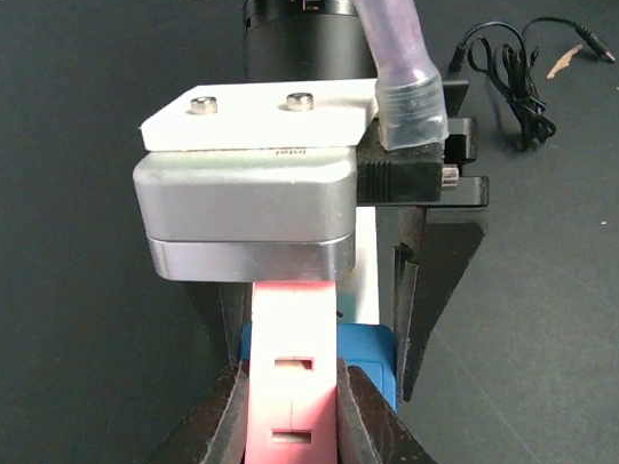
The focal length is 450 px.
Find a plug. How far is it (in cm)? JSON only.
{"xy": [596, 45], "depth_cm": 31.5}
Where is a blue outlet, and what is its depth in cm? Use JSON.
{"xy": [371, 352], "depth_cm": 16.7}
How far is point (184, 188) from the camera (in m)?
0.081
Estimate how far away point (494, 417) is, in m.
0.232
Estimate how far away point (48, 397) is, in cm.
26.4
